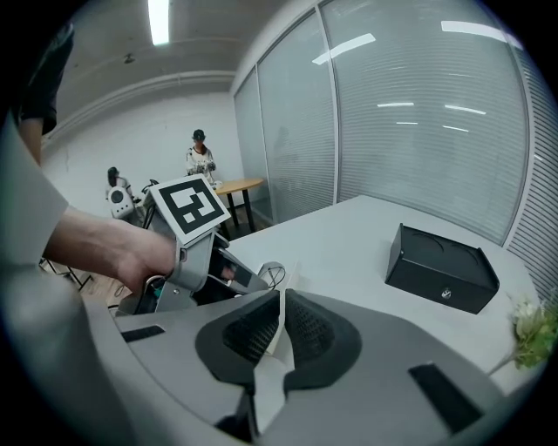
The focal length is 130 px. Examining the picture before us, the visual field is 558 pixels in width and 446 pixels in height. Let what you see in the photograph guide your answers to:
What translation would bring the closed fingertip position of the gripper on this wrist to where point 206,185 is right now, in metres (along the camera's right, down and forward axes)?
(-0.084, -0.101, 0.039)

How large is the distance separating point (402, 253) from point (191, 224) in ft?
1.060

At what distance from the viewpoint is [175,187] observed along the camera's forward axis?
116mm

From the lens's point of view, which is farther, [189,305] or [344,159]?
[344,159]

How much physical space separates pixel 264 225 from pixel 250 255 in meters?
2.063

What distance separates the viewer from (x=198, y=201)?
130 mm

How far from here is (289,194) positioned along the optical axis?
64.05 inches

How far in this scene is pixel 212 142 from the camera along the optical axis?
7.672 ft

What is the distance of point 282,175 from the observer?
1617 mm

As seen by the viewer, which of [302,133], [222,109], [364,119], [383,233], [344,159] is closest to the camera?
[383,233]

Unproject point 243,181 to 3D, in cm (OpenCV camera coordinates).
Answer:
(-55.0, -63.5, 187.1)

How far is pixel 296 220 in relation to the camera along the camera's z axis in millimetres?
524

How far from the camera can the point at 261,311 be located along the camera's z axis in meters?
0.079

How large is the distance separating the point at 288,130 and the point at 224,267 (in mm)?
1540

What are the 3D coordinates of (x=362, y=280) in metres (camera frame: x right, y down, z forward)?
(0.173, 0.118, 0.243)

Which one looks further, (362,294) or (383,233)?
(383,233)

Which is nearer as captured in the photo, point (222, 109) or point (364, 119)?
point (364, 119)

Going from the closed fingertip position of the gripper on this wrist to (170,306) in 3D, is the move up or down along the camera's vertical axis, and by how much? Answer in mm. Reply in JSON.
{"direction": "down", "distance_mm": 26}

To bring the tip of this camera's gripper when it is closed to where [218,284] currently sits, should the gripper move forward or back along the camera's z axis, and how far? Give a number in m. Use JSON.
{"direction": "forward", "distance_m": 0.038}

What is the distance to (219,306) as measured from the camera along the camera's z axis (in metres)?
0.073

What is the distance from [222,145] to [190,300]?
317.4cm

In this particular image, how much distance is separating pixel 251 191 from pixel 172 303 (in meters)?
2.828

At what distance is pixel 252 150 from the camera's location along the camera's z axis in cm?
213.9

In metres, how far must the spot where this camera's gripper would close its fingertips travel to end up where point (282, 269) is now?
0.196

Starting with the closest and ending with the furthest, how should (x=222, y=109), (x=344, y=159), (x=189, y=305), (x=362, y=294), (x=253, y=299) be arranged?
(x=253, y=299) < (x=189, y=305) < (x=362, y=294) < (x=344, y=159) < (x=222, y=109)

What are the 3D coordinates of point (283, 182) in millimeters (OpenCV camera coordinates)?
(38, -533, 1636)

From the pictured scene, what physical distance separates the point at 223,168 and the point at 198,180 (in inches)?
118.44
